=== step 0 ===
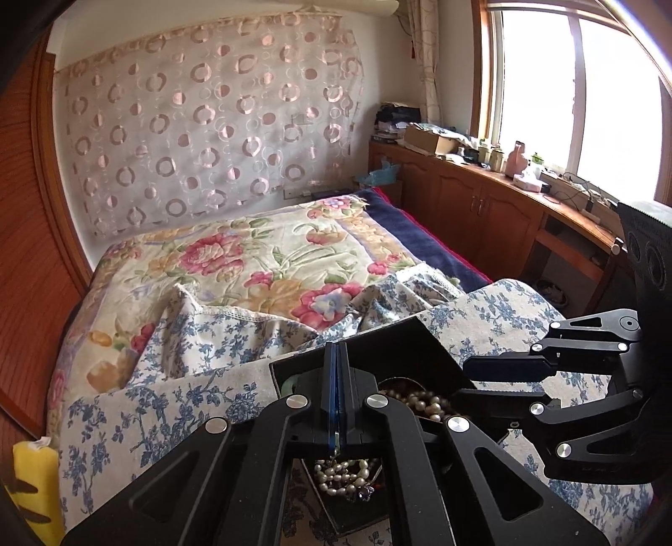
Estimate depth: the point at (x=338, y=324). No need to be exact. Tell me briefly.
22 in.
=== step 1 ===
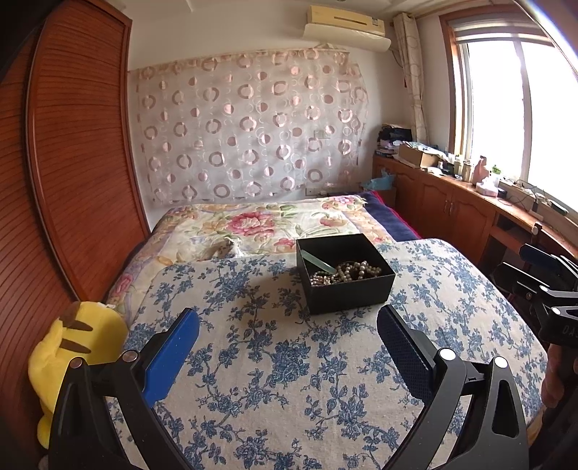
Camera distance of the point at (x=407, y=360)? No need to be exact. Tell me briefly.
3 in from the camera.
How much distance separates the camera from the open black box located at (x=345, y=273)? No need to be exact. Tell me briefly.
14 in, roughly.
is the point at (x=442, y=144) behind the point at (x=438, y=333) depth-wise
yes
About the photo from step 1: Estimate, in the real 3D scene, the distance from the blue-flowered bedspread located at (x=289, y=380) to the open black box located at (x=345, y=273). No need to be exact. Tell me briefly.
Estimated: 7 in.
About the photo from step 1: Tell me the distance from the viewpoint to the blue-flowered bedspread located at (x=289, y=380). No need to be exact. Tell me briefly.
Looks like 9 in.
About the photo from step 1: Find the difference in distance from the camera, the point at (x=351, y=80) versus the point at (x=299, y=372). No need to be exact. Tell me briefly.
Close to 57 in.
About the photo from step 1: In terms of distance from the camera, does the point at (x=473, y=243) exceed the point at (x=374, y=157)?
no
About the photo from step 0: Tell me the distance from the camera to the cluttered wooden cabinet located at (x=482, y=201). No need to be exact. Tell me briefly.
47 in, roughly.
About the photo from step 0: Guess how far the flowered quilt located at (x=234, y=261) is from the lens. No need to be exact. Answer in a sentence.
The camera is 35 in from the flowered quilt located at (x=234, y=261).
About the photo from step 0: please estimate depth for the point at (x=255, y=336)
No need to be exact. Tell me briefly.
About 24 in.
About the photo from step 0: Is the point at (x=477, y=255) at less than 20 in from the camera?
no
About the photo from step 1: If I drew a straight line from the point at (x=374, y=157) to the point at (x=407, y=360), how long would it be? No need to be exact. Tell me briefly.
Somewhere around 95 in.
